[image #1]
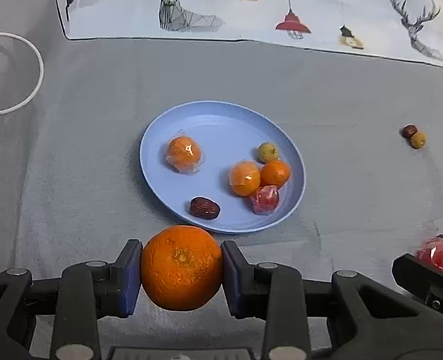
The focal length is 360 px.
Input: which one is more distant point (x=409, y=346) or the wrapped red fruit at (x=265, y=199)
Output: Farther: the wrapped red fruit at (x=265, y=199)
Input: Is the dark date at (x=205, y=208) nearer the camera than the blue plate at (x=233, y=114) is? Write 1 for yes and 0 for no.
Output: 1
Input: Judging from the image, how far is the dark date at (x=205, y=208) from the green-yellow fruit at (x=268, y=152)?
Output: Roughly 118 mm.
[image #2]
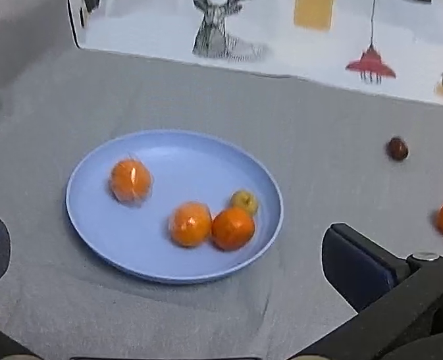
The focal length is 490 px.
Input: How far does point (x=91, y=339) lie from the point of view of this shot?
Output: 350 mm, roughly.
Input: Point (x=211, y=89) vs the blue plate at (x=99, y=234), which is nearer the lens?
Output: The nearer one is the blue plate at (x=99, y=234).
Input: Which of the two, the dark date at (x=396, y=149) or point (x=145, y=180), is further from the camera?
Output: I'd go with the dark date at (x=396, y=149).
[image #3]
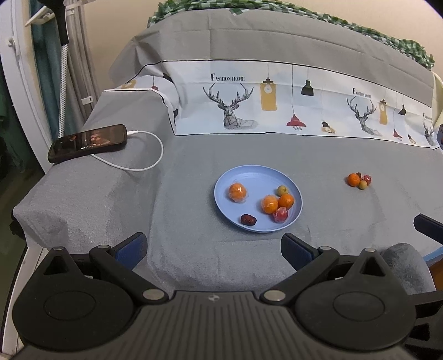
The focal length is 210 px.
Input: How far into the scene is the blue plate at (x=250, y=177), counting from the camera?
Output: I'd estimate 502 mm.
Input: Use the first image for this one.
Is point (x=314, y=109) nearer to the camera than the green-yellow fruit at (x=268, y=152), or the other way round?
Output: Going with the green-yellow fruit at (x=268, y=152).
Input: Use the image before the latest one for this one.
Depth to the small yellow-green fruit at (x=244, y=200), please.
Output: Roughly 455 mm.
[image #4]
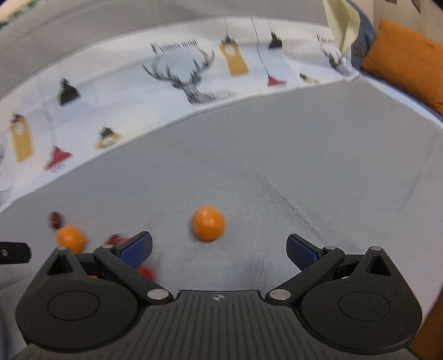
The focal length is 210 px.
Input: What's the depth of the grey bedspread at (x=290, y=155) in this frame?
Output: The depth is 296 mm.
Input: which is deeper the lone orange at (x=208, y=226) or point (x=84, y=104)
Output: Point (x=84, y=104), it's more distant.
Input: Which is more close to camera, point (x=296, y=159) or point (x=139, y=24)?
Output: That's point (x=296, y=159).
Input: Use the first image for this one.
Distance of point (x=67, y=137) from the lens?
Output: Somewhere near 420 mm.
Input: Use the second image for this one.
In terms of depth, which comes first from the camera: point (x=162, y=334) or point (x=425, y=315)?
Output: The nearer one is point (x=425, y=315).
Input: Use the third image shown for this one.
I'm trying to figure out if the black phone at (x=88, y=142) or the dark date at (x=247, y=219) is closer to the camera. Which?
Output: The nearer one is the black phone.
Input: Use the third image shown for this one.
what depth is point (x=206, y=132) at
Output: I'd say 671 mm.
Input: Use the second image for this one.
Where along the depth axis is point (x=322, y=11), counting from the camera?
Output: Its depth is about 732 mm.
